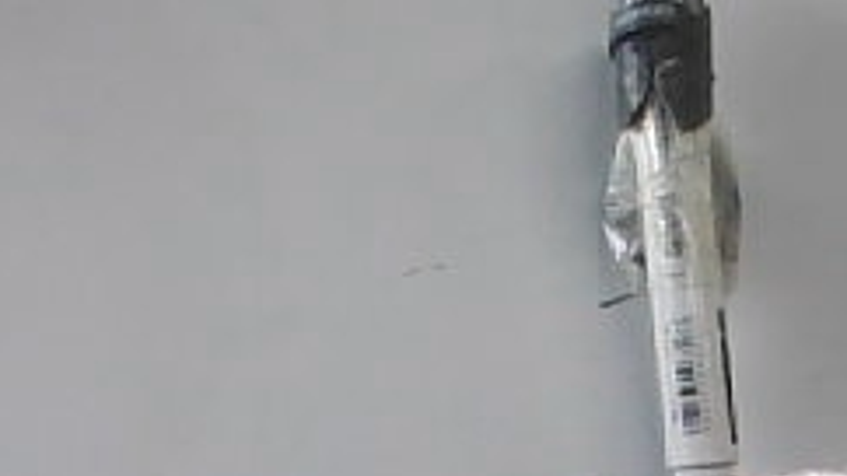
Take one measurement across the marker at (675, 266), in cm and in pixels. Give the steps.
Actual span ≈ 2.7 cm
Edge pixels: (614, 266), (736, 266)
Apparent span = 736 - 614 = 122 px
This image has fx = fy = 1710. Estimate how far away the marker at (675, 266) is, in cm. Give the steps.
Distance = focal length * actual span / apparent span = 1710 * 2.7 / 122 = 37.8 cm
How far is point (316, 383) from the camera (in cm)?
37.3
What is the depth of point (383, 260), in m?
0.378
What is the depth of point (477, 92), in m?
0.385
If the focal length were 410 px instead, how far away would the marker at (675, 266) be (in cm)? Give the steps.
Distance = focal length * actual span / apparent span = 410 * 2.7 / 122 = 9.1 cm
